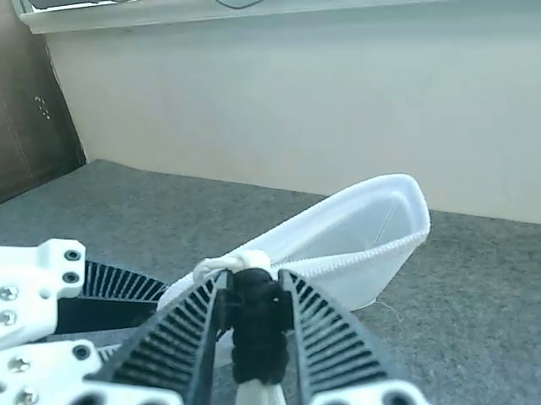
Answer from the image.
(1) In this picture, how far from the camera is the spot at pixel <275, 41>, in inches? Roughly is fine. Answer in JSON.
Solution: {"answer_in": 22}
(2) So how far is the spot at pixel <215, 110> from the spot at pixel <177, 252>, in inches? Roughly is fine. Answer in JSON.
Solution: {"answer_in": 11}
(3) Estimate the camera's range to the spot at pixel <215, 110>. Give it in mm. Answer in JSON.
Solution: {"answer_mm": 655}
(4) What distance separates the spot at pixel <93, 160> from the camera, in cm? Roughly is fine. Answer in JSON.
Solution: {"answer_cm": 87}
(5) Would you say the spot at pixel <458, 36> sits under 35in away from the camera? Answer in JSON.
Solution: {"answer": true}
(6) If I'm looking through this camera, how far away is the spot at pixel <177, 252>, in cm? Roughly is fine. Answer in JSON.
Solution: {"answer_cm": 52}
